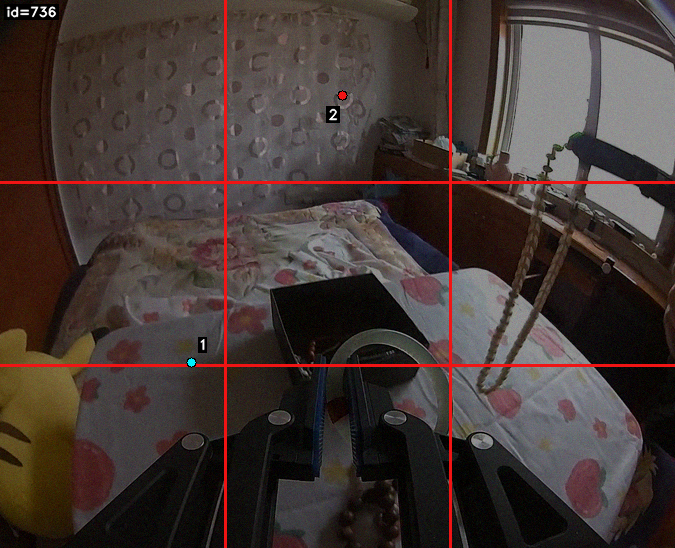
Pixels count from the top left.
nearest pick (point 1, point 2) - point 1
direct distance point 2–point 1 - 82.8 in
